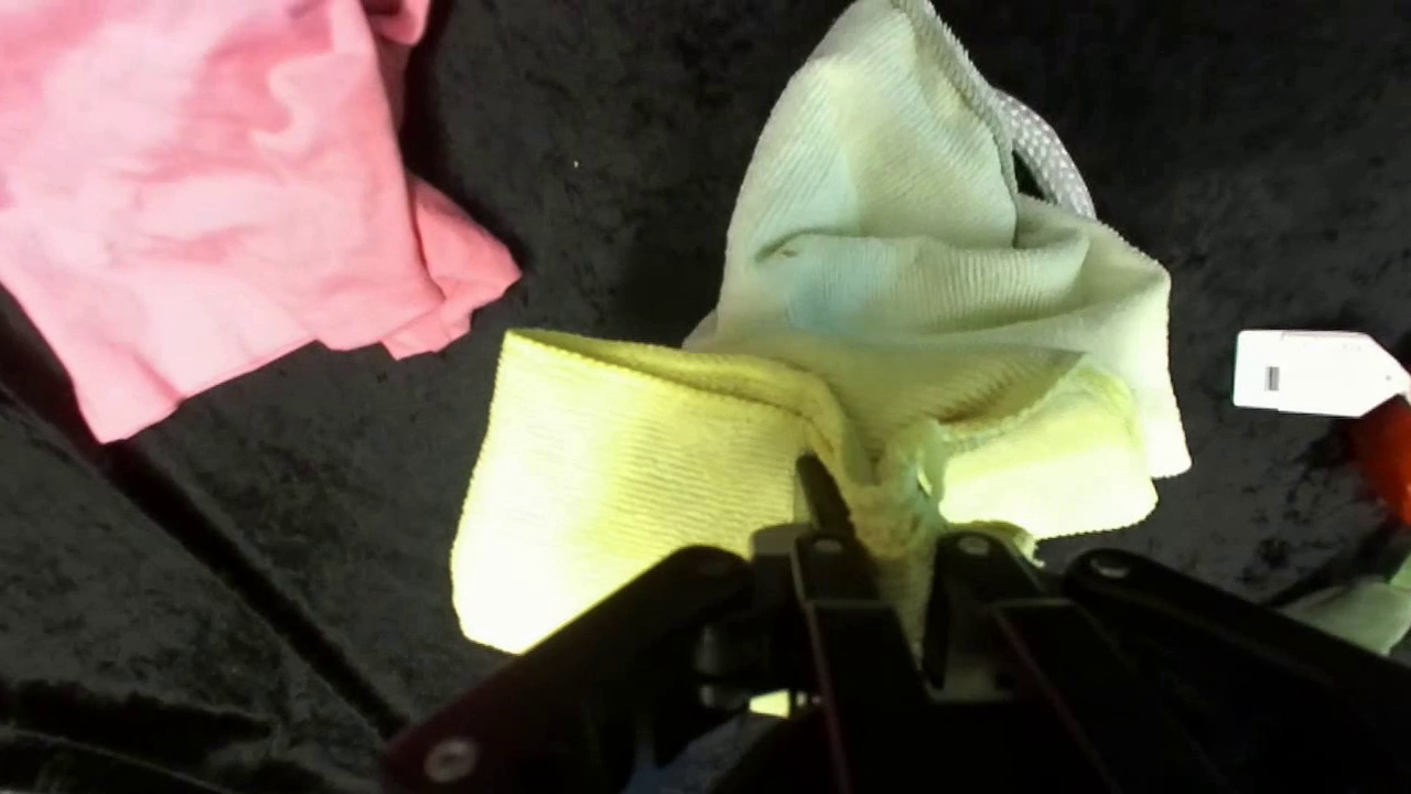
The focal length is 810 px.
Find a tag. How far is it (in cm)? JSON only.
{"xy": [1325, 373], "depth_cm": 30.7}
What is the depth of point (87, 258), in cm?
30.9
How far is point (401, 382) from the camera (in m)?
0.34
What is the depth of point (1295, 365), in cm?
31.2
